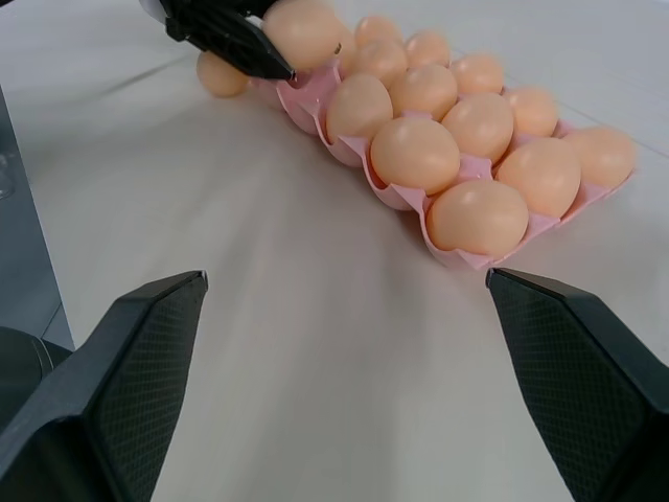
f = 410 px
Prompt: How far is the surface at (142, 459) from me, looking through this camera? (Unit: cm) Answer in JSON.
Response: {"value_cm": 6.6}

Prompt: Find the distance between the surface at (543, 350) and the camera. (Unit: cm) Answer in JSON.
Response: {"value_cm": 7.9}

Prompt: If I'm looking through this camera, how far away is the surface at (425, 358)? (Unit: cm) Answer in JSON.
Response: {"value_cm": 18.0}

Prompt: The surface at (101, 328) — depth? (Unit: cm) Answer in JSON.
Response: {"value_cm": 6.8}

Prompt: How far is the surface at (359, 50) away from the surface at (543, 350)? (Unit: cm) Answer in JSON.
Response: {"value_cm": 25.9}

